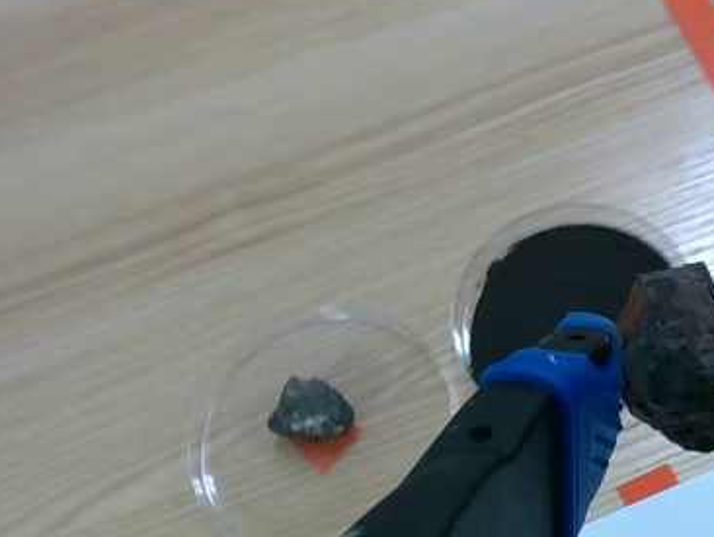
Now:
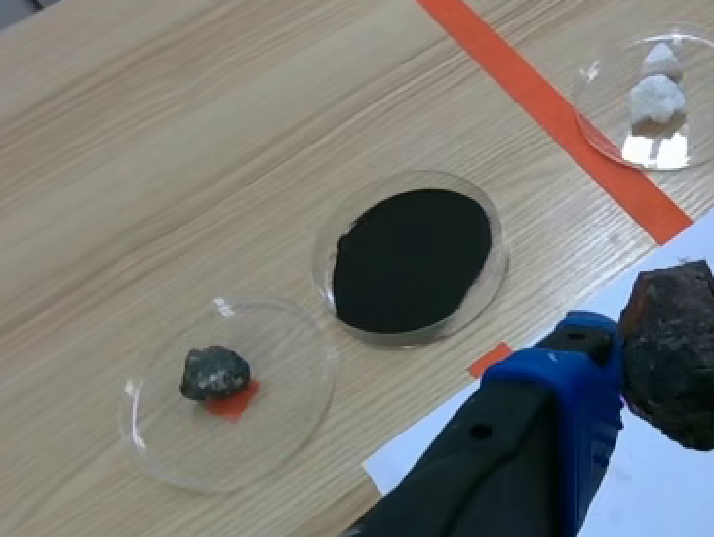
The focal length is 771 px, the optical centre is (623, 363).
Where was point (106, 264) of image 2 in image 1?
[210, 215]
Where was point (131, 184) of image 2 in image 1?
[258, 117]
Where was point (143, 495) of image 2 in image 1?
[200, 536]
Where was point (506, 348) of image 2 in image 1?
[670, 474]
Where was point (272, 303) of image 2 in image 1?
[395, 326]
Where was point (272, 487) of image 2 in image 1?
out of view
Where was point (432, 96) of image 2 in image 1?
[638, 100]
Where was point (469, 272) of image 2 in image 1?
hidden
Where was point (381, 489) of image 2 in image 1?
out of view
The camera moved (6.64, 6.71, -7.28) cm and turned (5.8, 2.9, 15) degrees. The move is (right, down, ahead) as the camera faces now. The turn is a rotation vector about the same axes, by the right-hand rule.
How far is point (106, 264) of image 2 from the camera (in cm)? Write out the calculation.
Match in image 1: (210, 215)
Lens distortion: too large to triangulate
Estimated depth ≈ 37.6 cm
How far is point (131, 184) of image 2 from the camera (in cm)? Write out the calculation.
Match in image 1: (258, 117)
Lens distortion: small
Corrected for the turn = (258, 117) rotated by (-5.8, -2.9, -15) degrees = (175, 302)
Shift in y = 302 − 184 = 118 px
Pixels from centre = 302 − 363 = -61 px
Depth = (focal length × move down − pixels from centre × move ahead) / shift = (771 × 6.71 − (-61) × (-7.28)) / 118 = (5173.41 − 444.08) / 118 = 4729.33 / 118 = 40.1 cm
